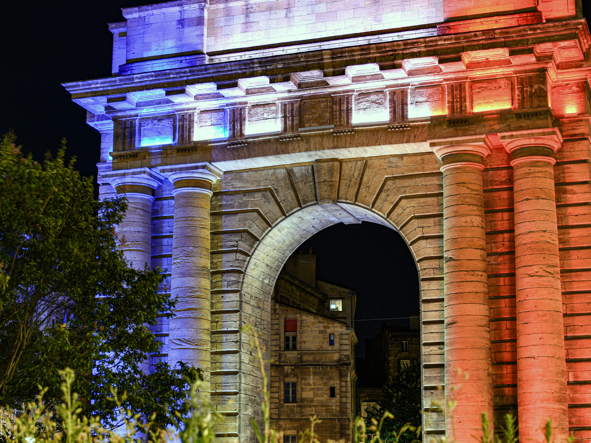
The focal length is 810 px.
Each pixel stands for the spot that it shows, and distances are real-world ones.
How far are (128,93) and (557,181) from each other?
13.8m

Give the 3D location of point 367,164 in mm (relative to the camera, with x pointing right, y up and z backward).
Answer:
(2267, 1799, -25730)

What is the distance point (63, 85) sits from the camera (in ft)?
91.0

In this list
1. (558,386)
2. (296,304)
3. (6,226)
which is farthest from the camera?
(296,304)

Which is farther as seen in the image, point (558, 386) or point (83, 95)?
point (83, 95)

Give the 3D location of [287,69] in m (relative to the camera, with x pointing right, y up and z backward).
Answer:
(-0.23, 4.65, -24.81)

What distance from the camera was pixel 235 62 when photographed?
82.3 feet

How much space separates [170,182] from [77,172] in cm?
906

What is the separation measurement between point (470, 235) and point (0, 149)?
12.7 metres

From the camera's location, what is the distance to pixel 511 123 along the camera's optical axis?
23.6 meters

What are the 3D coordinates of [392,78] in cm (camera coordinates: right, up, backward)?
(296, 433, -2467)

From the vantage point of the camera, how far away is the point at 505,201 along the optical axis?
2416cm

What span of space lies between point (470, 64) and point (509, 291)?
6780mm

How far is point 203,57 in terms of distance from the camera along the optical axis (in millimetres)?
27255

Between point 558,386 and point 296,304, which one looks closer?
point 558,386

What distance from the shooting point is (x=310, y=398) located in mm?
59561

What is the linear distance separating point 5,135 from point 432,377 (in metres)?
13.4

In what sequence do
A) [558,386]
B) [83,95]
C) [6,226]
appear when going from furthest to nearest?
[83,95]
[558,386]
[6,226]

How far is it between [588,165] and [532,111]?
245 centimetres

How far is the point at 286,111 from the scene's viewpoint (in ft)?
84.7

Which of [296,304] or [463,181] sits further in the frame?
[296,304]

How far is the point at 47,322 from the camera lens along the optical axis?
18572mm

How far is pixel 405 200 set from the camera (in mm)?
25197
